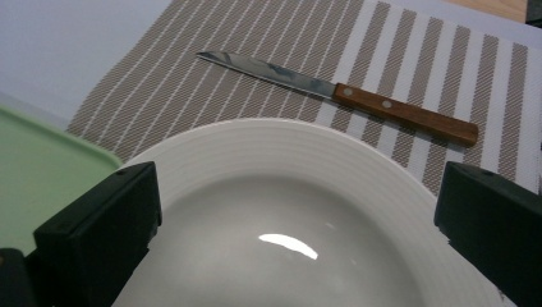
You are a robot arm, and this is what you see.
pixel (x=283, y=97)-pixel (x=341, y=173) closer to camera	Pixel (x=341, y=173)
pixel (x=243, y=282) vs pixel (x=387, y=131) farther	Pixel (x=387, y=131)
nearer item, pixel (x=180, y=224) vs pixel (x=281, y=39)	Pixel (x=180, y=224)
